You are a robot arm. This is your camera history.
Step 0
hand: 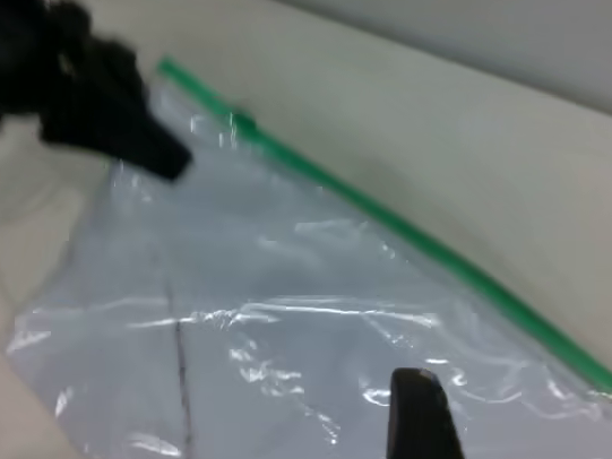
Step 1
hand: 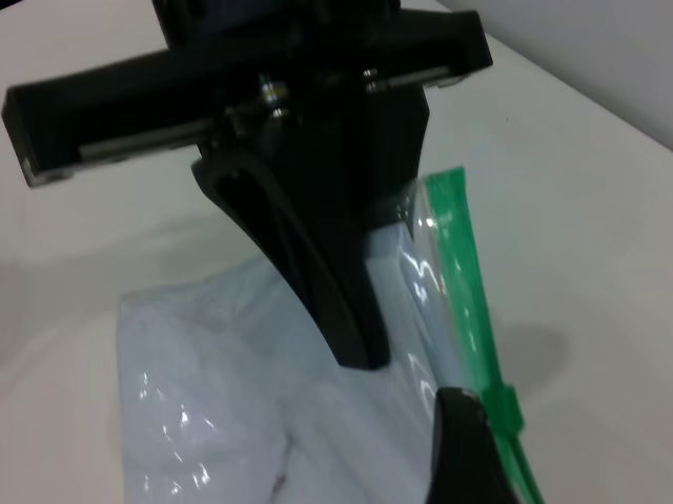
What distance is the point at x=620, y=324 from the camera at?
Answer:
34.0 centimeters.
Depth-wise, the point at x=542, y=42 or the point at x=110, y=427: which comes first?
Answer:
The point at x=110, y=427.
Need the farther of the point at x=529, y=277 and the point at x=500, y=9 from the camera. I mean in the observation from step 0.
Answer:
The point at x=500, y=9.
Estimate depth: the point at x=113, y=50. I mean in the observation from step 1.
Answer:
57.7 centimeters.
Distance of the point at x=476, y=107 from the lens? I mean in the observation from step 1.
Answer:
46.5 centimeters.
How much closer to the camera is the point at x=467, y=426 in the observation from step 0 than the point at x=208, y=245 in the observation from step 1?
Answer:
7.2 centimeters.
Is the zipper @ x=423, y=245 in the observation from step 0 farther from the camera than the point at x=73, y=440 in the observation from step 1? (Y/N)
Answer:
Y.
